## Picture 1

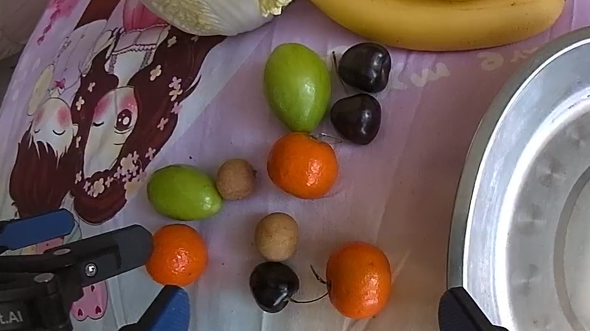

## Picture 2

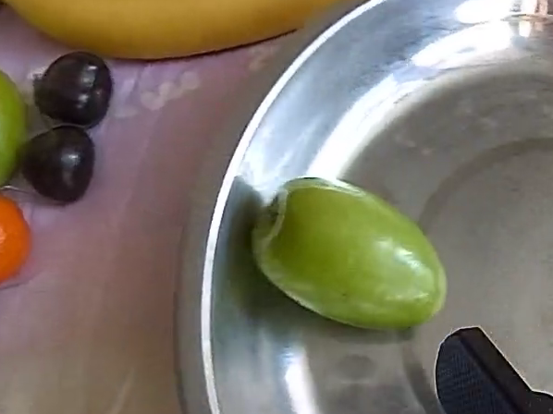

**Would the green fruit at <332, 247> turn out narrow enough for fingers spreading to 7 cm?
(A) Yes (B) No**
(A)

